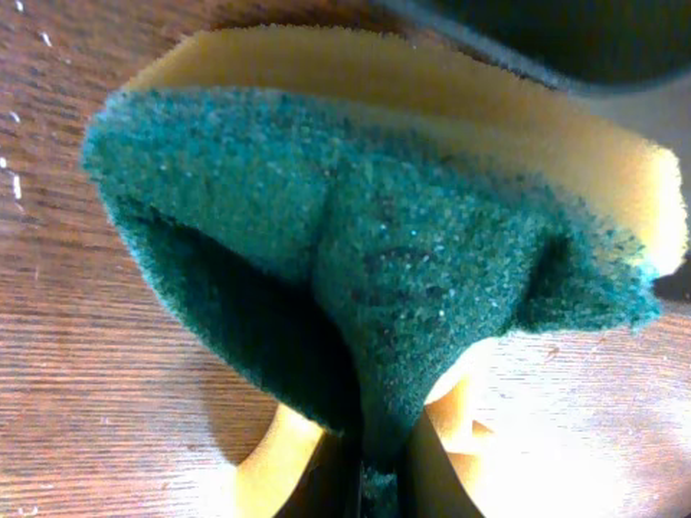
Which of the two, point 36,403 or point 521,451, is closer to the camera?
point 36,403

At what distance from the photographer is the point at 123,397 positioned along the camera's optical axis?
0.327 feet

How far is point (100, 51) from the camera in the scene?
0.069 metres

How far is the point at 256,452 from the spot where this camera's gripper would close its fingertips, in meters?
0.041

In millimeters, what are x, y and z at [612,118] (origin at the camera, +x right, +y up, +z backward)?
(61, 32, -102)

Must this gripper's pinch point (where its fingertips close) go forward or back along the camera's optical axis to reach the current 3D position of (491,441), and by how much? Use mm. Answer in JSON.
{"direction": "forward", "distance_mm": 61}

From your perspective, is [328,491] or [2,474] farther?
[2,474]

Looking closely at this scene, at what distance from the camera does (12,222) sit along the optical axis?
0.251 feet

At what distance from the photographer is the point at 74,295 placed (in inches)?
3.37

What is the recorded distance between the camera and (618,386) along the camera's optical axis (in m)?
0.168

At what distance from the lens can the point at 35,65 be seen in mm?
68

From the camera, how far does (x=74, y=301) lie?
0.283ft

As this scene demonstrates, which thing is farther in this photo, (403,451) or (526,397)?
(526,397)

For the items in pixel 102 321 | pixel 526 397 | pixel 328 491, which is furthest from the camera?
pixel 526 397

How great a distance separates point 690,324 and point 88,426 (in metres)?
0.193

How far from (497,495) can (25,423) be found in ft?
0.522

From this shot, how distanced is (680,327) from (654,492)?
0.136 meters

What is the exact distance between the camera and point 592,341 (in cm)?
14.7

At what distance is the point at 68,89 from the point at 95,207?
1.9 cm

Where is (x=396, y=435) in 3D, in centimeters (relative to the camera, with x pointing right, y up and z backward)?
(0.8, -2.8, -7.3)

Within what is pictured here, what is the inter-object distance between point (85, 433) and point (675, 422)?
23.6 centimetres

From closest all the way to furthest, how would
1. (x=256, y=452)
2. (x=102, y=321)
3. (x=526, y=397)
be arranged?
(x=102, y=321) < (x=256, y=452) < (x=526, y=397)

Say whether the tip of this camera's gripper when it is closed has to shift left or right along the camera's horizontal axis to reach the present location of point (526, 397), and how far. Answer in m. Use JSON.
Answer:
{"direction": "right", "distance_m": 0.053}

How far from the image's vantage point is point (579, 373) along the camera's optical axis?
0.505 feet

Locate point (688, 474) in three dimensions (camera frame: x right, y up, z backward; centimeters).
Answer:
(19.5, -12.2, -24.7)

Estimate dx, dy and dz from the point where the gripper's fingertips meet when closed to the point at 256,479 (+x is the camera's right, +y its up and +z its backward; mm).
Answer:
(-29, -20, -22)

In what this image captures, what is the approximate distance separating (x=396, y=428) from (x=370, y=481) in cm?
1.6
